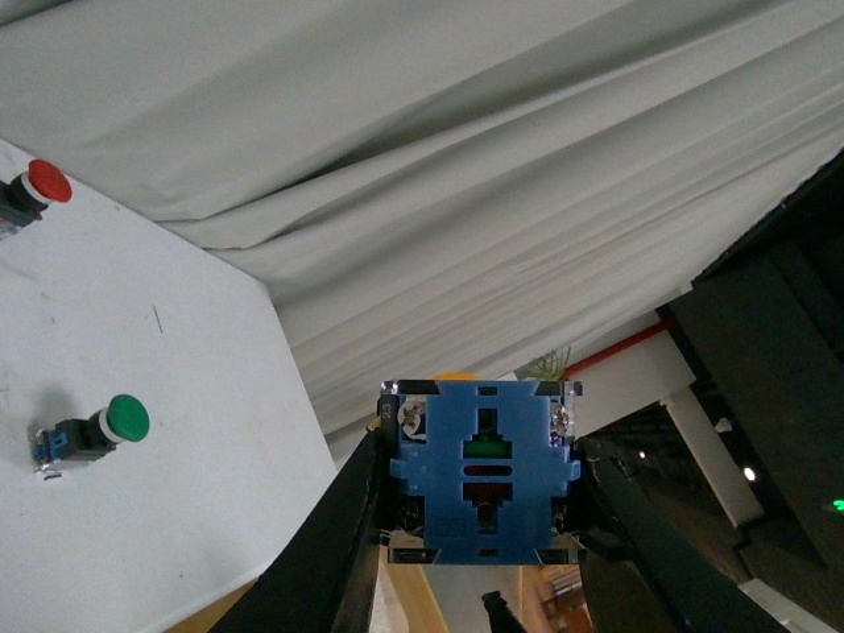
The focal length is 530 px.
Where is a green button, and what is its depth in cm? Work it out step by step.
Location: (127, 414)
Opposite edges: (127, 394), (127, 439)
Size in the image = 439 − 394 = 45 px
True size ≈ 3.4 cm
Depth = focal length × true size / size in the image = 530 × 3.4 / 45 = 40.0 cm
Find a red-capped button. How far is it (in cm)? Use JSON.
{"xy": [50, 183], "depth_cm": 42.4}
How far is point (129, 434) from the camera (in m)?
0.385
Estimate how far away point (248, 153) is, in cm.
62.9
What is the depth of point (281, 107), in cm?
58.1
